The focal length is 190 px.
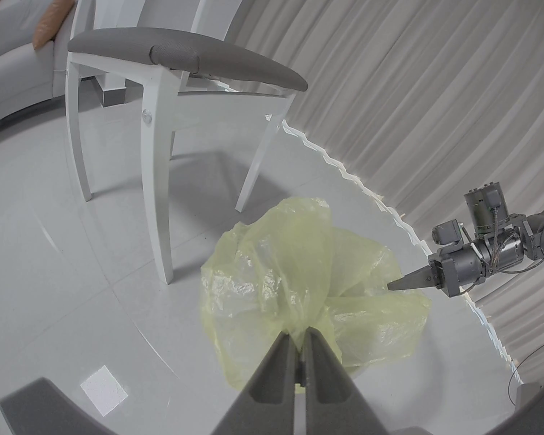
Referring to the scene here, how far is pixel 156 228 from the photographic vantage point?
0.268 m

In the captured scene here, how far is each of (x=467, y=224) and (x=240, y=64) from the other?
158.3 centimetres

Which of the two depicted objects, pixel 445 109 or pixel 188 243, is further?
pixel 445 109

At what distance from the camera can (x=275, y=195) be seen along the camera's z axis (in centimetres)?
80.7

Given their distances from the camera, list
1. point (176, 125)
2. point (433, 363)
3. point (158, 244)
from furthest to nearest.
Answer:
point (433, 363), point (158, 244), point (176, 125)

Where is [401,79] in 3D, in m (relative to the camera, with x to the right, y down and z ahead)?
(0.849, -0.979, 0.933)

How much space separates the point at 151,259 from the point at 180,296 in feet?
0.395

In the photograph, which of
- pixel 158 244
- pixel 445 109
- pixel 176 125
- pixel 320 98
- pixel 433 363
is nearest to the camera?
pixel 176 125

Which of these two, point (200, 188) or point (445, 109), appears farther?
point (445, 109)

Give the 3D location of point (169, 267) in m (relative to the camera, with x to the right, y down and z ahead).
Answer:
(-0.222, 0.104, 0.372)

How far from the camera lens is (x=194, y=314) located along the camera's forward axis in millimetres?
379

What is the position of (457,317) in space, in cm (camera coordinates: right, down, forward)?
(120.6, 64.8, 76.0)

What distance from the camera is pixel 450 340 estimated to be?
0.597 meters

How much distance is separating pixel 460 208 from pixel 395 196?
48.8 cm

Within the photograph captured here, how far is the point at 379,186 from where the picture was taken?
1.264 m

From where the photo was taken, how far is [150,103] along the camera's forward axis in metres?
0.154

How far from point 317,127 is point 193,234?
51.43 inches

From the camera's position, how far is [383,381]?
0.385 meters

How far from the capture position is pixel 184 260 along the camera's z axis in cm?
45.9

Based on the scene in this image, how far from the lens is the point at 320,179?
3.666 ft

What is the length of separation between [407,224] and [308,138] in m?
1.054

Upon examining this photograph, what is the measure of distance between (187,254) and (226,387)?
0.330 m

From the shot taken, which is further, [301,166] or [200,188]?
[301,166]
